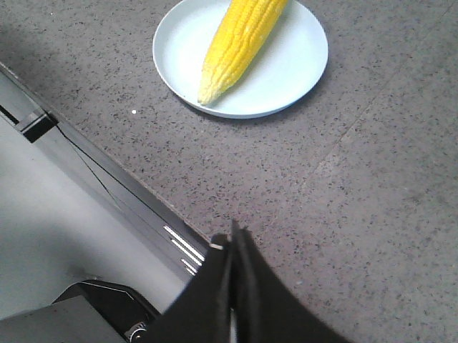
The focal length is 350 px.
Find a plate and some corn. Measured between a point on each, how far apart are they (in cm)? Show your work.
Plate: at (288, 66), depth ≈ 38.5 cm
Corn: at (248, 21), depth ≈ 35.0 cm
Difference across the image ≈ 5.7 cm
Depth difference = 38.5 - 35.0 = 3.5 cm
Distance = sqrt(difference across the image^2 + depth difference^2) = sqrt(5.7^2 + 3.5^2) = 6.7 cm
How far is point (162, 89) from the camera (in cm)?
37.2
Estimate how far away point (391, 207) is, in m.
0.312
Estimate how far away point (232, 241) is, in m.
0.106
